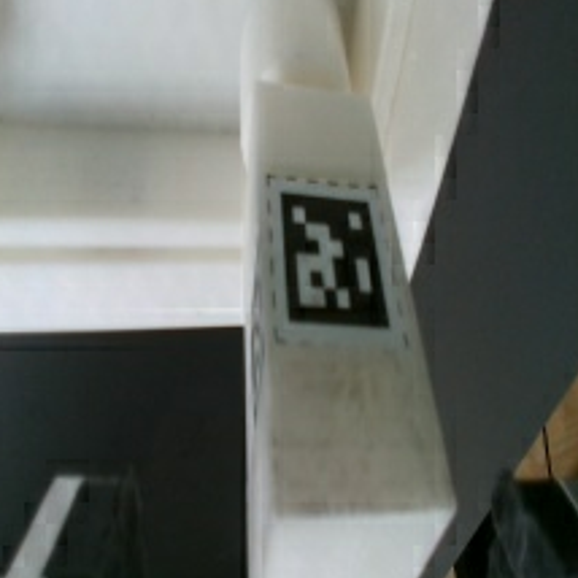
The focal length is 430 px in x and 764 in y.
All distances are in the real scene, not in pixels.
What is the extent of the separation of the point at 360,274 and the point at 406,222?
61 millimetres

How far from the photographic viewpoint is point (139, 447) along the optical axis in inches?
9.59

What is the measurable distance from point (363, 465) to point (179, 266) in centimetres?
8.8

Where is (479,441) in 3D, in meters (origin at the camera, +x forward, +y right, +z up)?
(0.283, 0.125, -0.056)

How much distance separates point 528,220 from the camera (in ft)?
0.622

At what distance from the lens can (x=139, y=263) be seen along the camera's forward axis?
13.8 cm

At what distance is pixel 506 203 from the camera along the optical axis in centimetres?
18.4

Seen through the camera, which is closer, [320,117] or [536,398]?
[320,117]

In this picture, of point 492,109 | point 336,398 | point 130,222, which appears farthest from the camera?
point 492,109

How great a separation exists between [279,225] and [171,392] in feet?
0.496

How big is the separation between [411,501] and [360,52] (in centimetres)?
8.2

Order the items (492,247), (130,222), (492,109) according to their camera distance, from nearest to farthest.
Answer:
1. (130,222)
2. (492,109)
3. (492,247)

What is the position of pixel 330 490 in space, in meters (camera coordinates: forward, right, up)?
(0.068, 0.007, -0.018)

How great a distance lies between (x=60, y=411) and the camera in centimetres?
22.0

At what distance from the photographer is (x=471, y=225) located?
0.615 feet

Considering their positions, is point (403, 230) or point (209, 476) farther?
point (209, 476)

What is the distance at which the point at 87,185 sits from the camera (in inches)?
5.30

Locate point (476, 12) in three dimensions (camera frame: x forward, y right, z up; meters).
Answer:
(0.108, 0.047, 0.039)

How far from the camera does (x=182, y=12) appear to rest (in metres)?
0.129

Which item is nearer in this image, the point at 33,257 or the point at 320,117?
the point at 320,117

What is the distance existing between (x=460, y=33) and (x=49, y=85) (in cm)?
12.3

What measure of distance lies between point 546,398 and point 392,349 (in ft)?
0.770

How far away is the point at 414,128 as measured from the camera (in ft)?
0.406
